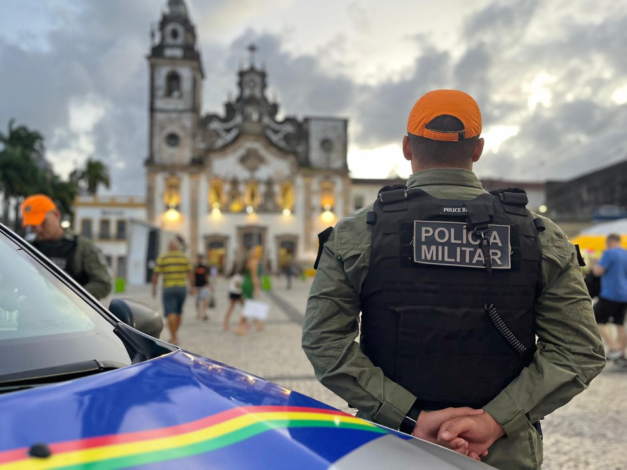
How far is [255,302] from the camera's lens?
9820 millimetres

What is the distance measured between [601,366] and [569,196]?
160 feet

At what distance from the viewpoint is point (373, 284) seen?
164 centimetres

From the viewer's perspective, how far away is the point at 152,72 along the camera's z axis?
42.7m

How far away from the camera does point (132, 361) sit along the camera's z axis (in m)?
1.43

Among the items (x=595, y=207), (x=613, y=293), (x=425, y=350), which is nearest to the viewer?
(x=425, y=350)

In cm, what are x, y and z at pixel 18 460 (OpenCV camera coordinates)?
(-50, 39, 91)

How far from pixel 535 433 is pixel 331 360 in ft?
2.17

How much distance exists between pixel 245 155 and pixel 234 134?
342 centimetres

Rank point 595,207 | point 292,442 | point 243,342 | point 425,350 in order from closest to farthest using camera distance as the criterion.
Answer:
point 292,442 → point 425,350 → point 243,342 → point 595,207

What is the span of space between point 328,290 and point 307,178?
42237mm

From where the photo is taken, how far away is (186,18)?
43.5 metres

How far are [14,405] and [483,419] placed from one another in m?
1.19

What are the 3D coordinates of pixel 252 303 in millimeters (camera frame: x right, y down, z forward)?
(-1112, 1255, 9680)

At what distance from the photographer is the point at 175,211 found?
4156 centimetres

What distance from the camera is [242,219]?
139ft

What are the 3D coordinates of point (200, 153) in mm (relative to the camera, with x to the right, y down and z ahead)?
(-9181, -6641, 43062)

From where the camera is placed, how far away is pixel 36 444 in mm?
946

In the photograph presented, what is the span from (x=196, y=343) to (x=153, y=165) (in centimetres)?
3526

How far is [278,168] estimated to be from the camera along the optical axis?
4356 centimetres

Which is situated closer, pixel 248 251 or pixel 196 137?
pixel 248 251

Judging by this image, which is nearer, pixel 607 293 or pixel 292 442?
pixel 292 442

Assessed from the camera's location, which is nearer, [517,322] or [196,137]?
[517,322]
